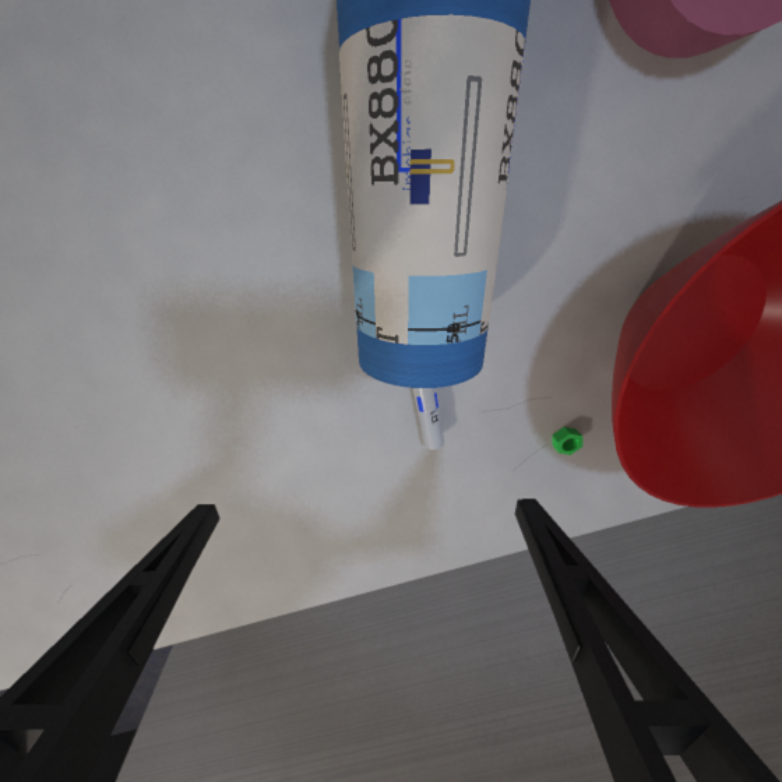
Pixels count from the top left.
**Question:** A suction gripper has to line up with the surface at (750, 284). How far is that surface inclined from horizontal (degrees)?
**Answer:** 0

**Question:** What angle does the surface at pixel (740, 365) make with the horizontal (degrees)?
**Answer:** 53

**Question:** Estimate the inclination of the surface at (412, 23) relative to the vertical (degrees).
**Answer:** 72

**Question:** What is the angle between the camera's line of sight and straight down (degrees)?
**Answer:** 30

